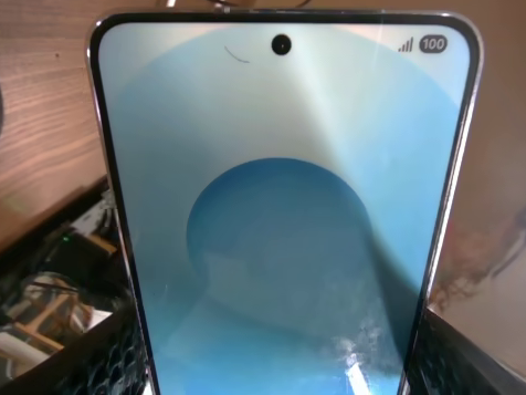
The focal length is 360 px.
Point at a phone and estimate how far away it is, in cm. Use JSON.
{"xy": [283, 116], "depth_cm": 6.8}
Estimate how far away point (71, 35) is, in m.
0.32
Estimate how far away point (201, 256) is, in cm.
8.1
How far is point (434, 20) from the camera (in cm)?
6.2
